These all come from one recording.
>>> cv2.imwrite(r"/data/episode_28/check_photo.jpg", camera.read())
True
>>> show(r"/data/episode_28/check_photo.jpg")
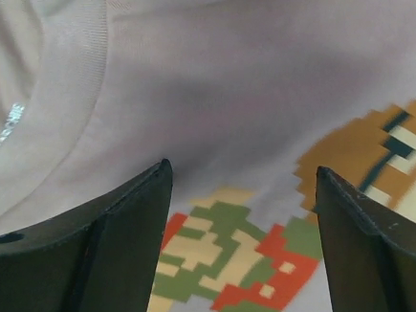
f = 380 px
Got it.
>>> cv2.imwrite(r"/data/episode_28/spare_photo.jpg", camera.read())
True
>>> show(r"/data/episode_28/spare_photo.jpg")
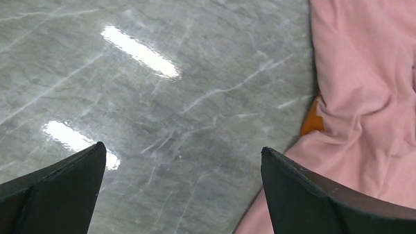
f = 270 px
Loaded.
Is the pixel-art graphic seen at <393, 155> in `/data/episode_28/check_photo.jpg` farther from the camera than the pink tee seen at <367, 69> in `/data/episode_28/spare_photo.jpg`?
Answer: nope
